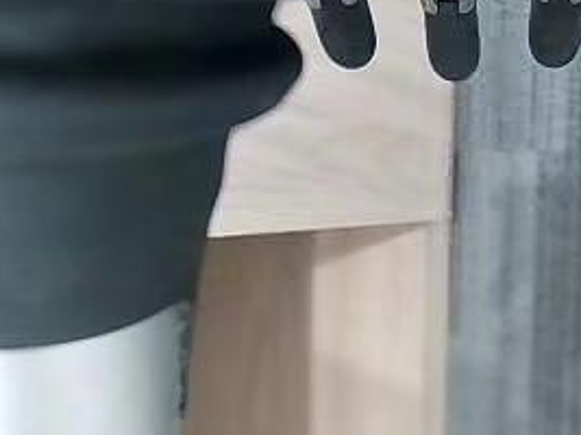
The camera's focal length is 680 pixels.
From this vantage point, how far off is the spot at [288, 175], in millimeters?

408

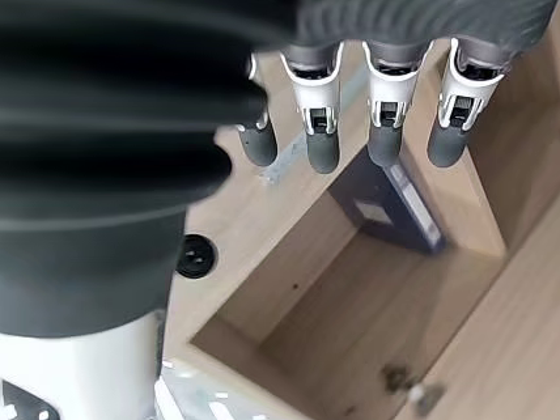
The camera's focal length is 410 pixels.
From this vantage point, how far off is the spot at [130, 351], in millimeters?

114

